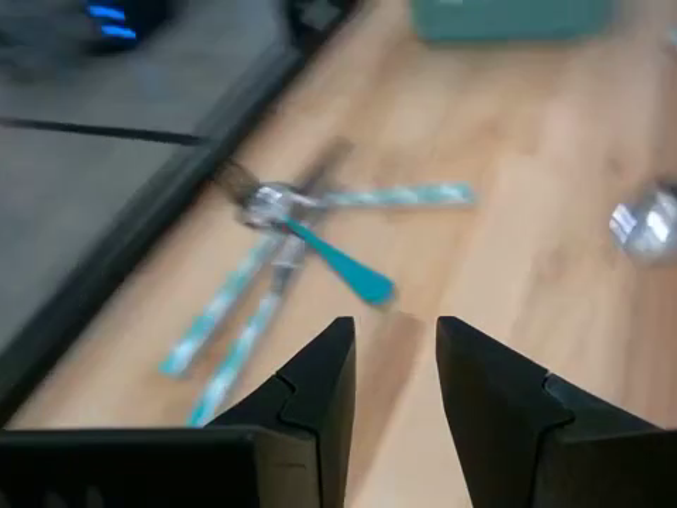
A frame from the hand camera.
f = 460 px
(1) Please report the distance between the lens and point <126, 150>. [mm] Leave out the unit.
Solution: 2183
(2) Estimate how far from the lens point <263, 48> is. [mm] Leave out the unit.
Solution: 2460
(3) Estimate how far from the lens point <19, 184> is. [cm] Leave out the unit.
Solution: 225.9
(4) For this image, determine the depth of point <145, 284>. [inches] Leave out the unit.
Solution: 13.4
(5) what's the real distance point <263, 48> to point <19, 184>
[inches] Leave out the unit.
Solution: 54.8
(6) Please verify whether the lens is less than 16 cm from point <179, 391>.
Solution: No
